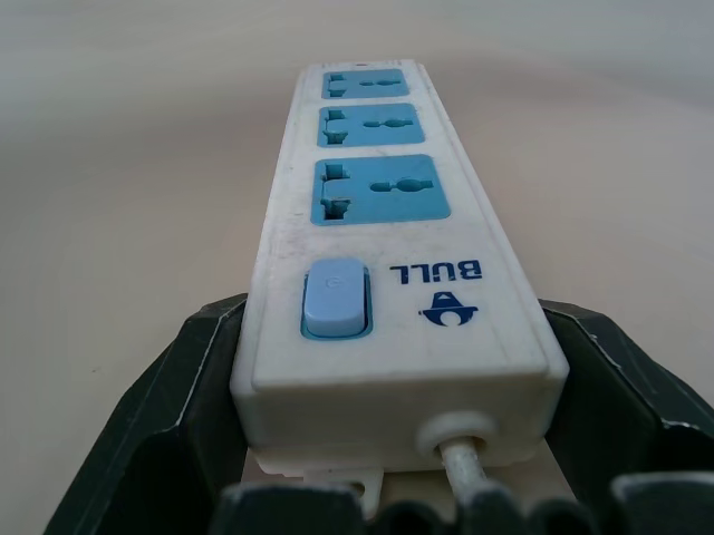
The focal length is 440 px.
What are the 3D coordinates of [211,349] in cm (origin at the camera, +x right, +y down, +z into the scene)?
(-2.2, 1.3, 6.9)

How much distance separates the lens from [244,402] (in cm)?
7.0

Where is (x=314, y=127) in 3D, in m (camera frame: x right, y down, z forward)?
(-0.012, -0.045, 0.142)

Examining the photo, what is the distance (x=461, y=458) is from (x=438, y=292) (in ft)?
0.093

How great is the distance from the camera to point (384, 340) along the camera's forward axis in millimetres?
74

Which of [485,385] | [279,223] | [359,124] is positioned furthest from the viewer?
[359,124]

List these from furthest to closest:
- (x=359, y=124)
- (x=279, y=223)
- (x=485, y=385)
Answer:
(x=359, y=124) > (x=279, y=223) > (x=485, y=385)

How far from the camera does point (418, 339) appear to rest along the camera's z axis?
0.073 meters

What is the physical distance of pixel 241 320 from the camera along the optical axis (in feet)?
0.270

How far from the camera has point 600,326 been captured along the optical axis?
2.82 inches

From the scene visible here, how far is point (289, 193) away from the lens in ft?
0.370

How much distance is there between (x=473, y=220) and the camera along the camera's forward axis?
98 mm

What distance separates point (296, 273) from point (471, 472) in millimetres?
47

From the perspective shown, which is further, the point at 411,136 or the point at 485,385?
the point at 411,136

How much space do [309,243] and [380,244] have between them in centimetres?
1.5

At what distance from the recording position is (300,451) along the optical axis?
0.079 meters

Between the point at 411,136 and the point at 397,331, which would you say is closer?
the point at 397,331

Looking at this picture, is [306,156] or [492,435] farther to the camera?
[306,156]

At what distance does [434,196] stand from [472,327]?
0.043m

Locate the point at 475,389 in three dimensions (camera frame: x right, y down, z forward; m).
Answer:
(0.020, 0.020, 0.070)

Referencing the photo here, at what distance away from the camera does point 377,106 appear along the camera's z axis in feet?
0.500

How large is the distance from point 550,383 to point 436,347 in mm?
19

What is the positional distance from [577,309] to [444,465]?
0.119 feet
